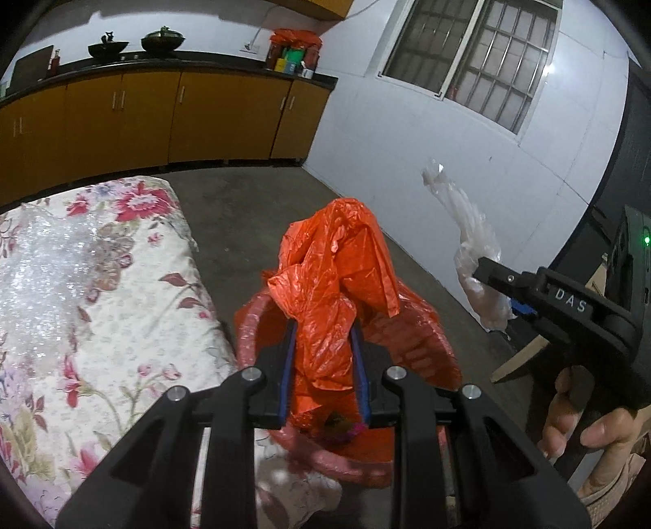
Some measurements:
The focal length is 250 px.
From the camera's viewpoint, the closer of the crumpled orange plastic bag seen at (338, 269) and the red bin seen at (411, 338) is the crumpled orange plastic bag.
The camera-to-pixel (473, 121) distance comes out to 101.8 cm.
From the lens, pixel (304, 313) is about 11.0 cm away.
